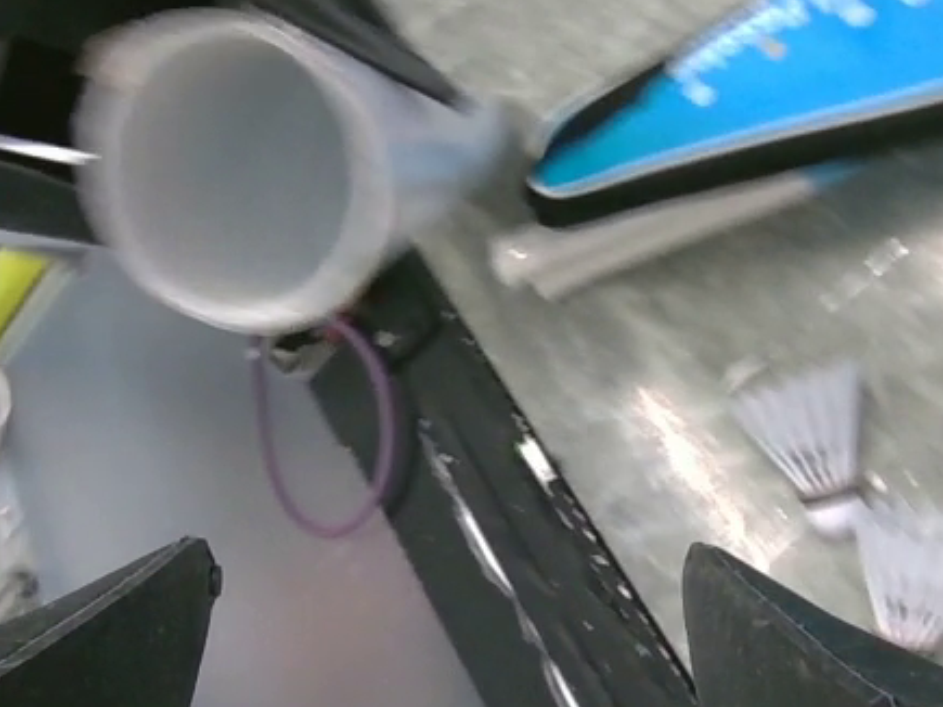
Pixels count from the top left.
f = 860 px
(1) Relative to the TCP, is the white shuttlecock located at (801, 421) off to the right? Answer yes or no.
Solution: yes
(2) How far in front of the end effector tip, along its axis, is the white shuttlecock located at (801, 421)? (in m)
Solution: 0.206 meters
